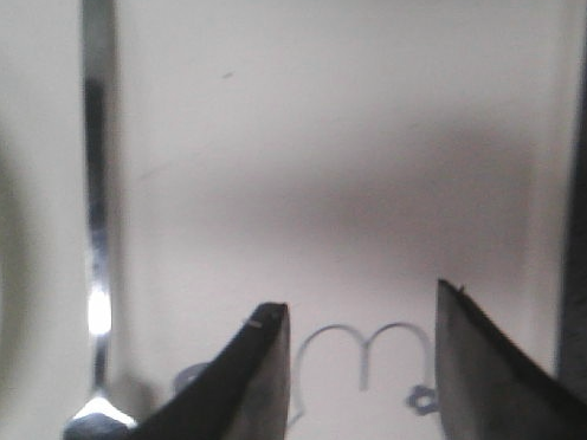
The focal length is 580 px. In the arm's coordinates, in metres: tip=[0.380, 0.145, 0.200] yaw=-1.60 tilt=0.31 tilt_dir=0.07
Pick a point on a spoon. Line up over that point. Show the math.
Spoon: pixel (100, 422)
Spot straight below the gripper: (375, 262)
Gap right in the picture ~ -0.091 m
Gap up in the picture ~ -0.047 m
Picture right, in the arm's axes = (cos(yaw), sin(yaw)) = (cos(-1.60), sin(-1.60)) = (-0.029, -1.000)
Picture up, in the arm's axes = (-sin(yaw), cos(yaw)) = (1.000, -0.029)
Move = gap right * picture right + gap up * picture up = -0.091 * (-0.029, -1.000) + (-0.047) * (1.000, -0.029) = (-0.044, 0.092) m
New position = tip + move = (0.380, 0.145) + (-0.044, 0.092) = (0.336, 0.237) m
Length of the move = sqrt((-0.044)**2 + 0.092**2) = 0.102 m
Lined up before moving (within 0.02 m)? 0.102 >= 0.02, so no
